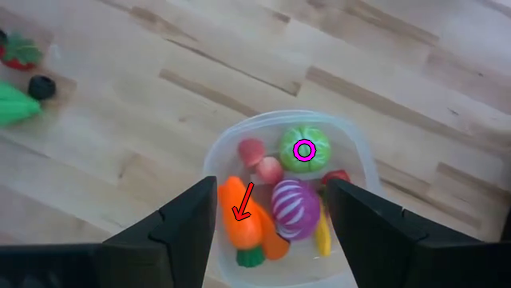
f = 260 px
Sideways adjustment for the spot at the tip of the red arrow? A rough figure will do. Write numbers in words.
one inch left
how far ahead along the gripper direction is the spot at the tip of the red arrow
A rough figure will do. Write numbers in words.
four inches
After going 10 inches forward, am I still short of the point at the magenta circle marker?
no
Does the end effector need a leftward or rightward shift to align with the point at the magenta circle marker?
right
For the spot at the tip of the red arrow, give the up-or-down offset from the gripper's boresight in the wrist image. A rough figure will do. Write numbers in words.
four inches down
